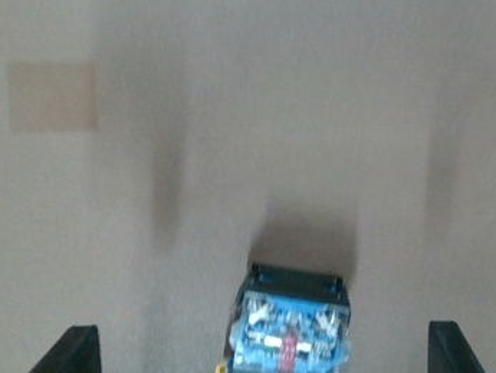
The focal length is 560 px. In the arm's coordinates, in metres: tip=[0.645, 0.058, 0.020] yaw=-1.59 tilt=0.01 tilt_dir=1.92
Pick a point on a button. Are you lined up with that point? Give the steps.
Button: at (285, 352)
Going straight down, the gripper lands at: (268, 331)
Gap right in the picture ≈ 0.005 m
Gap up in the picture ≈ -0.006 m
Picture right, in the arm's axes = (cos(yaw), sin(yaw)) = (cos(-1.59), sin(-1.59)) = (-0.019, -1.000)
Picture up, in the arm's axes = (-sin(yaw), cos(yaw)) = (1.000, -0.019)
Move = gap right · picture right + gap up · picture up = 0.005 · (-0.019, -1.000) + (-0.006) · (1.000, -0.019) = (-0.006, -0.005) m
Target = tip + move = (0.645, 0.058) + (-0.006, -0.005) = (0.639, 0.053) m
Distance to move = √((-0.006)² + (-0.005)²) = 0.008 m
Lined up (within 0.02 m)? 0.008 < 0.02, so yes
